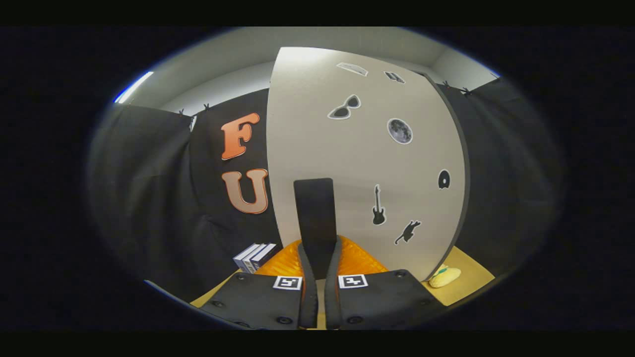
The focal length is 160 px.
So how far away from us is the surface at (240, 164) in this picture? 77.8 centimetres
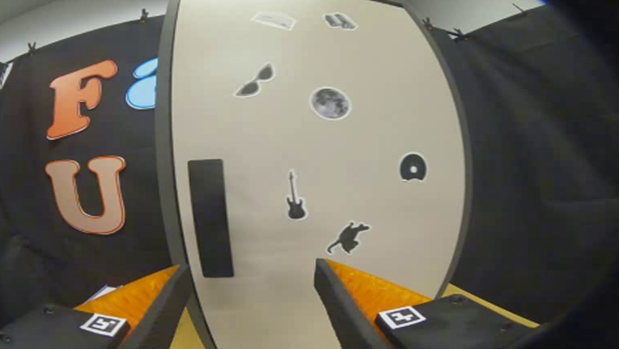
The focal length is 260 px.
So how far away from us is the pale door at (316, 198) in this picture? 28.8 centimetres
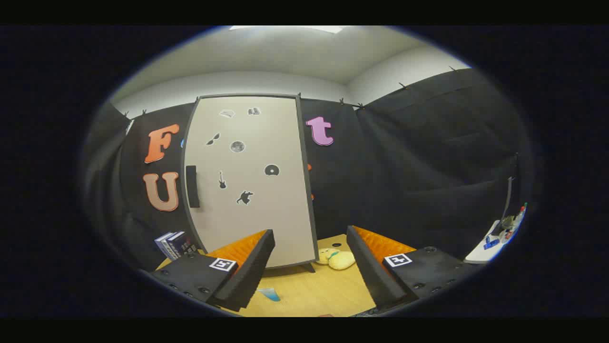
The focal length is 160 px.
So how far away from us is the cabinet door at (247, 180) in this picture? 43.9 centimetres
